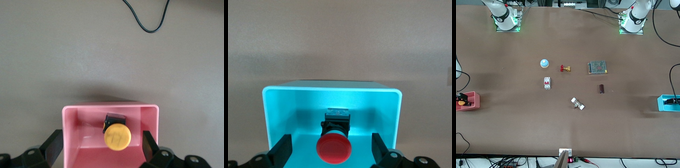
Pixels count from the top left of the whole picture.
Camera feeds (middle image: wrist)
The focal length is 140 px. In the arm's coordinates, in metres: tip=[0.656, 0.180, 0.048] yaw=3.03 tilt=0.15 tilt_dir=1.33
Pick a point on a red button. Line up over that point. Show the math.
Red button: pixel (333, 148)
Where the gripper would land: (332, 136)
Error right in the picture: about 0.004 m
Error up in the picture: about 0.003 m
Picture right, in the arm's axes = (cos(yaw), sin(yaw)) = (cos(3.03), sin(3.03)) = (-0.994, 0.111)
Picture up, in the arm's axes = (-sin(yaw), cos(yaw)) = (-0.111, -0.994)
Move = error right * picture right + error up * picture up = 0.004 * (-0.994, 0.111) + 0.003 * (-0.111, -0.994) = (-0.004, -0.003) m
Goal = tip + move = (0.656, 0.180) + (-0.004, -0.003) = (0.652, 0.177) m
Length of the move = sqrt((-0.004)^2 + (-0.003)^2) = 0.005 m
Lined up already (within 0.02 m)? 0.005 < 0.02, so yes
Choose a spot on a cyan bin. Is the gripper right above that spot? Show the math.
Cyan bin: pixel (333, 88)
Where the gripper would land: (332, 136)
Error right in the picture: about 0.004 m
Error up in the picture: about 0.065 m
Picture right, in the arm's axes = (cos(yaw), sin(yaw)) = (cos(3.03), sin(3.03)) = (-0.994, 0.111)
Picture up, in the arm's axes = (-sin(yaw), cos(yaw)) = (-0.111, -0.994)
Move = error right * picture right + error up * picture up = 0.004 * (-0.994, 0.111) + 0.065 * (-0.111, -0.994) = (-0.011, -0.064) m
Goal = tip + move = (0.656, 0.180) + (-0.011, -0.064) = (0.645, 0.116) m
Length of the move = sqrt((-0.011)^2 + (-0.064)^2) = 0.065 m
Lined up (within 0.02 m)? 0.065 >= 0.02, so no
